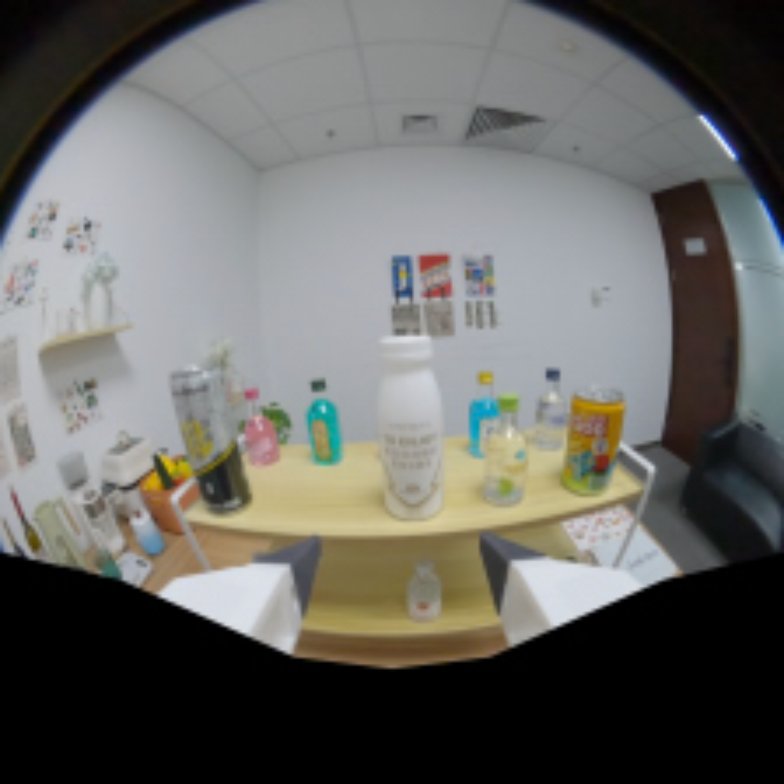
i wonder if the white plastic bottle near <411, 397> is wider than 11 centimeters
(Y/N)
N

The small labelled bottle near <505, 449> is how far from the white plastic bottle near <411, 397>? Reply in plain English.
Approximately 9.2 centimeters.

